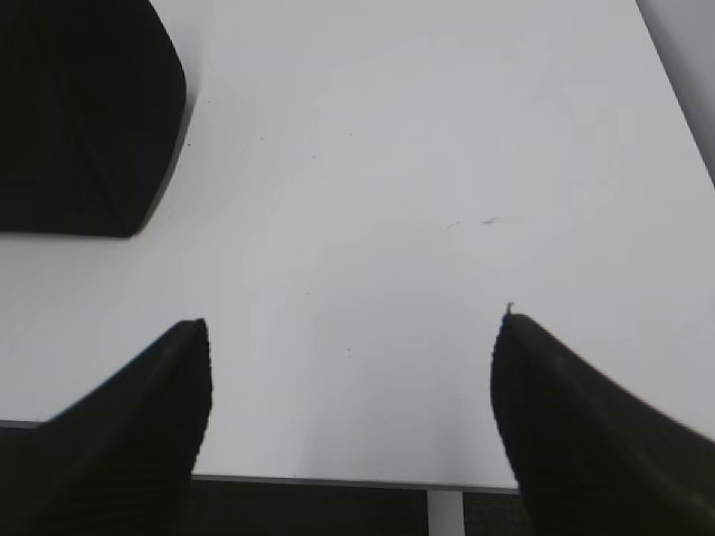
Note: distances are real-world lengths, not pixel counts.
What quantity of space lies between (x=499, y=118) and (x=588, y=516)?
0.37m

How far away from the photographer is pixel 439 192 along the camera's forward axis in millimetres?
381

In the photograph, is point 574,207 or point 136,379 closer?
point 136,379

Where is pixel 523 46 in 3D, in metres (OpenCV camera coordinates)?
(0.137, -0.169, 0.463)

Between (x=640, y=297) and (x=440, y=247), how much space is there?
12.4 centimetres

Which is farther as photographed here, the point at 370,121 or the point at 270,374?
the point at 370,121

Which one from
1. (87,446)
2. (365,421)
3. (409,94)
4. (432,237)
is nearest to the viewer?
(87,446)

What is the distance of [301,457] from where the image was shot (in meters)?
0.29

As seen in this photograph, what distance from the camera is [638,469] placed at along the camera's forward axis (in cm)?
6.7

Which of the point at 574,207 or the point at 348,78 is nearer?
the point at 574,207

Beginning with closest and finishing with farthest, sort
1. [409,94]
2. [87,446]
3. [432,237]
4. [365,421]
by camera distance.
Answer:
[87,446], [365,421], [432,237], [409,94]

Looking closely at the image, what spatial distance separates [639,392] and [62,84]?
34.3 centimetres

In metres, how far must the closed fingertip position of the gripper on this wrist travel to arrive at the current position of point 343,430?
0.19

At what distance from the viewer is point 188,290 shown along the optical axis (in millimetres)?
341

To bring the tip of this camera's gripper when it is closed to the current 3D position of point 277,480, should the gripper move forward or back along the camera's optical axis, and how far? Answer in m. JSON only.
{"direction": "forward", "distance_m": 0.157}

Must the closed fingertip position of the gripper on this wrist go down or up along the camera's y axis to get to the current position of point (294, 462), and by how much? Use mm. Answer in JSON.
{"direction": "down", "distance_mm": 86}

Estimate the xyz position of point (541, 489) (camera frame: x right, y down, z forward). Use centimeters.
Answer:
(3.2, 4.3, 9.8)

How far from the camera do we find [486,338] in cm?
32.2

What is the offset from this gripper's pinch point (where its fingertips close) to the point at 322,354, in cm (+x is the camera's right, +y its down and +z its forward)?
(-2.1, 3.6, 19.6)

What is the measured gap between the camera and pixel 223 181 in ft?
1.27

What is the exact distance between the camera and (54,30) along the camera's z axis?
26.3cm

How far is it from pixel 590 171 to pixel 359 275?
0.18 m

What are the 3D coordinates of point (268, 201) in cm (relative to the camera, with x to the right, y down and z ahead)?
(-6.3, -3.2, 37.8)

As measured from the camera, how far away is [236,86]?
0.44m

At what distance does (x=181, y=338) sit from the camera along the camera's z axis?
10.5 centimetres

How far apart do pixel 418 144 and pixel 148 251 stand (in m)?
0.20

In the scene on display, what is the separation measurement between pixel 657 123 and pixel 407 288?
0.787ft
